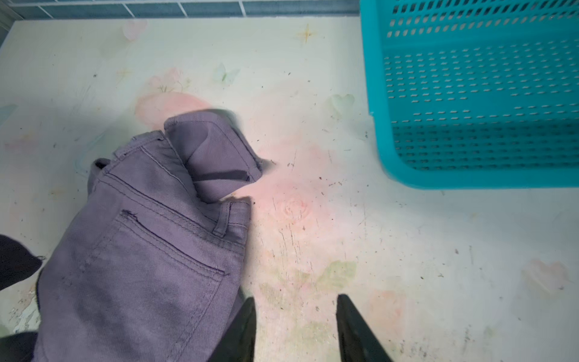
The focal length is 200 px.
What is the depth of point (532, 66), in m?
0.27
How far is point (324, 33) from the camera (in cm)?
32.9
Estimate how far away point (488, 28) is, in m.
0.28
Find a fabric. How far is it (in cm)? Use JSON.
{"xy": [139, 279], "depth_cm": 22.3}
